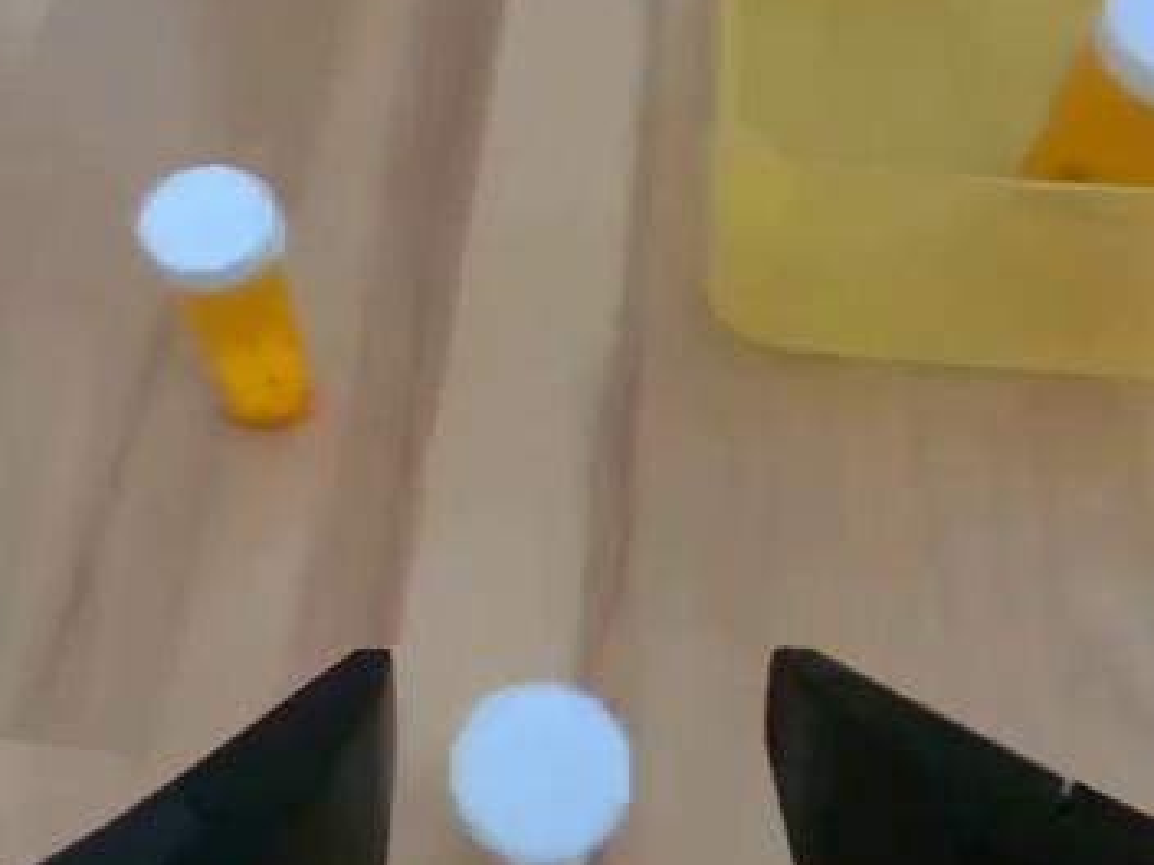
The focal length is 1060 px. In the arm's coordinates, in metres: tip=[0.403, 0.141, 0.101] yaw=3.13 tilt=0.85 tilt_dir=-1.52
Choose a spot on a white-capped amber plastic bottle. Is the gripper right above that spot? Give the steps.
White-capped amber plastic bottle: at (545, 784)
Going straight down, the gripper lands at: (573, 794)
Error right in the picture ≈ -0.004 m
Error up in the picture ≈ 0.002 m
Picture right, in the arm's axes = (cos(yaw), sin(yaw)) = (cos(3.13), sin(3.13)) = (-1.000, 0.012)
Picture up, in the arm's axes = (-sin(yaw), cos(yaw)) = (-0.012, -1.000)
Move = error right * picture right + error up * picture up = -0.004 * (-1.000, 0.012) + 0.002 * (-0.012, -1.000) = (0.004, -0.002) m
New position = tip + move = (0.403, 0.141) + (0.004, -0.002) = (0.407, 0.139) m
Distance to move = sqrt(0.004^2 + (-0.002)^2) = 0.004 m
Lined up (within 0.02 m)? 0.004 < 0.02, so yes
